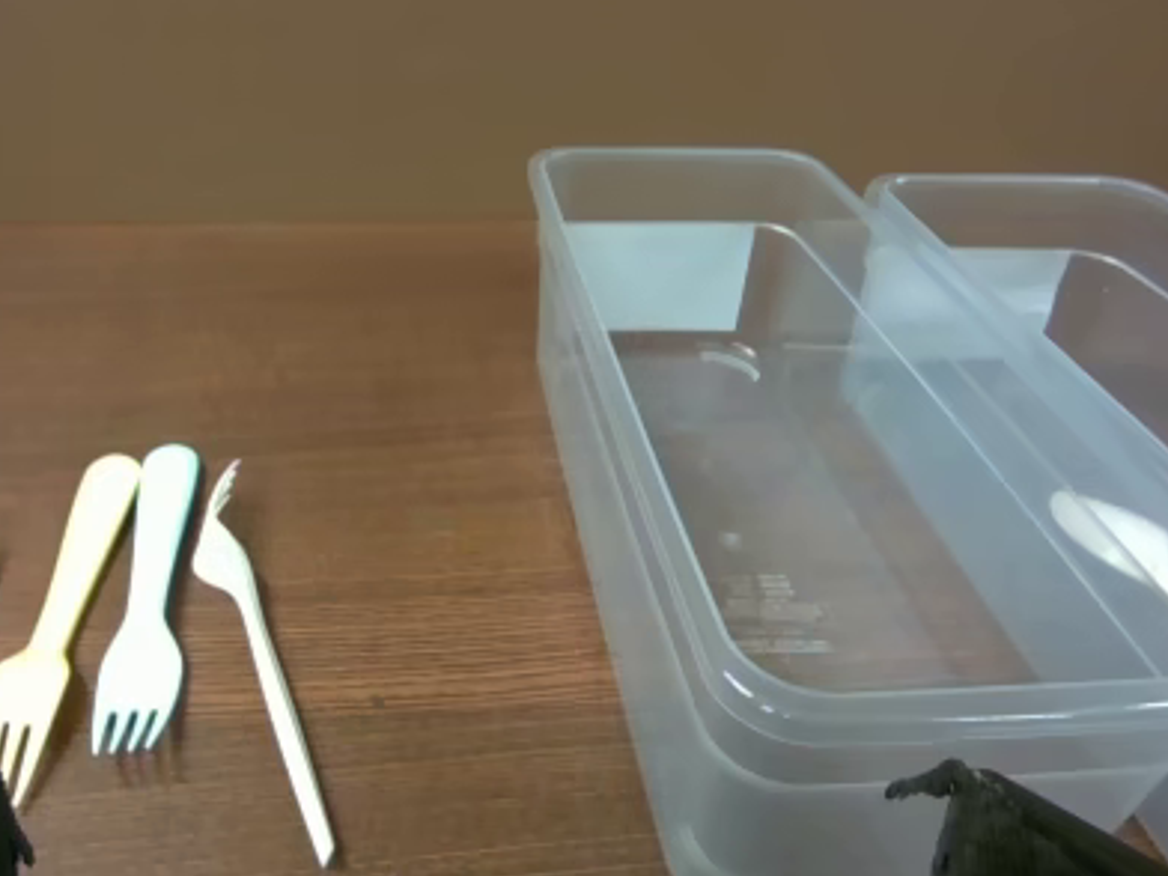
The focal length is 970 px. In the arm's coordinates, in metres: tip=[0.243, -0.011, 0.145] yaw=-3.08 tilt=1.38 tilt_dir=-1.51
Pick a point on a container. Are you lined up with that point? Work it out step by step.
Container: at (868, 621)
Spot straight below the gripper: below the image
Error right in the image ≈ 0.142 m
Error up in the image ≈ 0.186 m
Image right, in the arm's axes = (cos(yaw), sin(yaw)) = (cos(-3.08), sin(-3.08)) = (-0.998, -0.062)
Image up, in the arm's axes = (-sin(yaw), cos(yaw)) = (0.062, -0.998)
Move = error right · image right + error up · image up = 0.142 · (-0.998, -0.062) + 0.186 · (0.062, -0.998) = (-0.130, -0.194) m
Target = tip + move = (0.243, -0.011) + (-0.130, -0.194) = (0.113, -0.205) m
Length of the move = √((-0.130)² + (-0.194)²) = 0.234 m
Lined up (within 0.02 m)? 0.234 ≥ 0.02, so no
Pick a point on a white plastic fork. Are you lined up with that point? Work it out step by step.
White plastic fork: at (138, 680)
Spot straight below the gripper: below the image
Error right in the image ≈ -0.100 m
Error up in the image ≈ 0.144 m
Image right, in the arm's axes = (cos(yaw), sin(yaw)) = (cos(-3.08), sin(-3.08)) = (-0.998, -0.062)
Image up, in the arm's axes = (-sin(yaw), cos(yaw)) = (0.062, -0.998)
Move = error right · image right + error up · image up = -0.100 · (-0.998, -0.062) + 0.144 · (0.062, -0.998) = (0.109, -0.138) m
Target = tip + move = (0.243, -0.011) + (0.109, -0.138) = (0.352, -0.149) m
Length of the move = √(0.109² + (-0.138)²) = 0.176 m
Lined up (within 0.02 m)? 0.176 ≥ 0.02, so no
